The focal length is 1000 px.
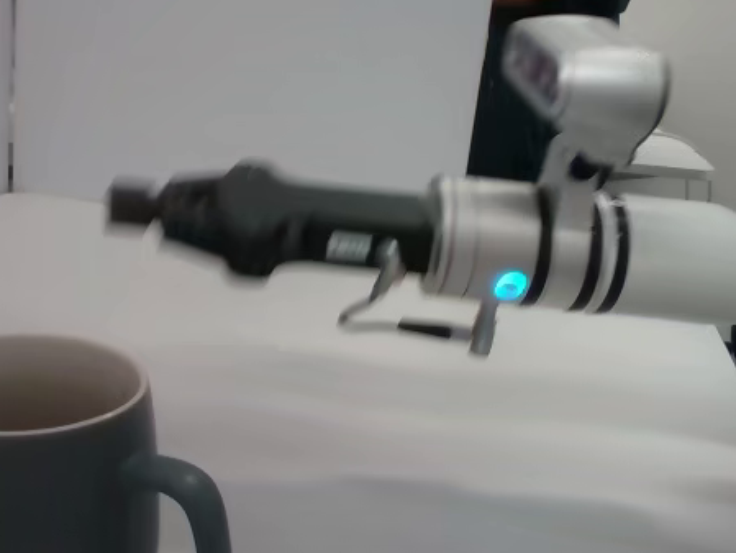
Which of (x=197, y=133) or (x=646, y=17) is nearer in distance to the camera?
(x=197, y=133)

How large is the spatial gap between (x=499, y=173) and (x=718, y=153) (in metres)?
0.819

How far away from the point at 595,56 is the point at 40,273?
0.442m

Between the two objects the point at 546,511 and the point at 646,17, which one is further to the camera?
the point at 646,17

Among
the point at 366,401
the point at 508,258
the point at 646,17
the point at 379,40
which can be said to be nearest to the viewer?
the point at 508,258

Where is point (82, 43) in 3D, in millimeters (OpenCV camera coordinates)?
(-238, -195, 822)

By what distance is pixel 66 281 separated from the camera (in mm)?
674

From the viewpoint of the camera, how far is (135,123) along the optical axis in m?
0.838

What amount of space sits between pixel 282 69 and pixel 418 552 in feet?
1.592

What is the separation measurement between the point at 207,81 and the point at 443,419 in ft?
1.325

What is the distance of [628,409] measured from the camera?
0.582m

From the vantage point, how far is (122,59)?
2.693 ft

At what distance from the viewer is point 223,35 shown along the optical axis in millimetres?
801

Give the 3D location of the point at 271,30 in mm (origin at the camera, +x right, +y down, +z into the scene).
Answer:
(-78, -198, 793)

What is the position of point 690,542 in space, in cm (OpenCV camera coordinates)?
(14.1, 11.6, 45.3)

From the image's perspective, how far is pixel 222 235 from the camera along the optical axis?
41.4 cm

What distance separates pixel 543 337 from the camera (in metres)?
0.679

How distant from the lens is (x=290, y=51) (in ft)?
2.612

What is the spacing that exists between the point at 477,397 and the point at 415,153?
29.3 centimetres

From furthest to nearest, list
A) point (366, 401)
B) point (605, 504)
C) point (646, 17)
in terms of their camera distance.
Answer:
point (646, 17)
point (366, 401)
point (605, 504)

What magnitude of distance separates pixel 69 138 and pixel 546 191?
1.798 ft

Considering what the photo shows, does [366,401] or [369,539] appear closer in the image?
[369,539]

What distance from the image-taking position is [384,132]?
2.644ft
